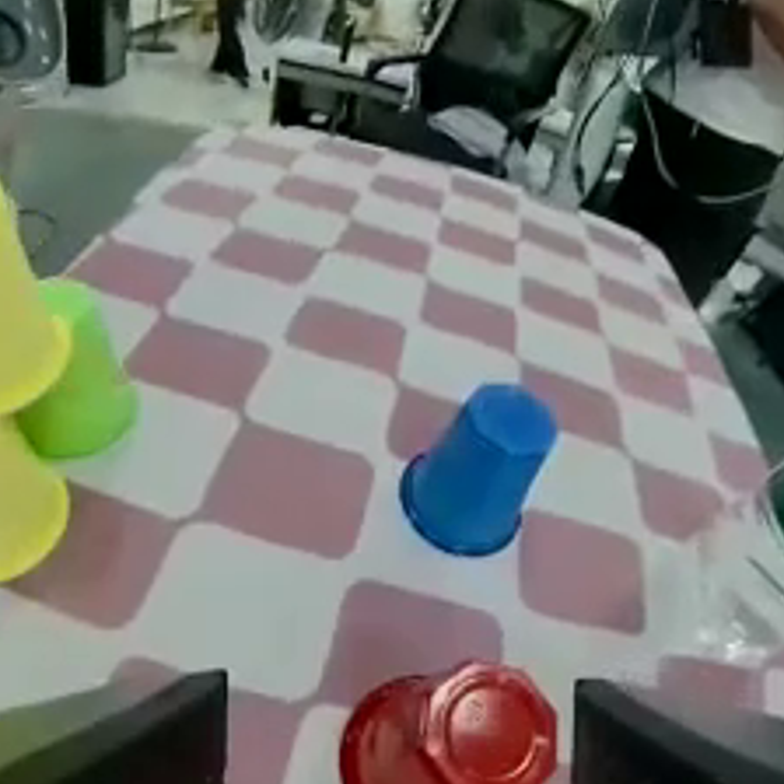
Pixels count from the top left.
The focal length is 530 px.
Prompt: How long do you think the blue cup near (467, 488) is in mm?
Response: 89 mm

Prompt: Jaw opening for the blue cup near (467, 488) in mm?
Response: 52 mm

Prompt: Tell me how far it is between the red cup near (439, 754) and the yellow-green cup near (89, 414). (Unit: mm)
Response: 225 mm

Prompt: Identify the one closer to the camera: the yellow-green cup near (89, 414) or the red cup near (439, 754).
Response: the red cup

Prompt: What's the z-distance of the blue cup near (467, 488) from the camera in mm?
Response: 244 mm

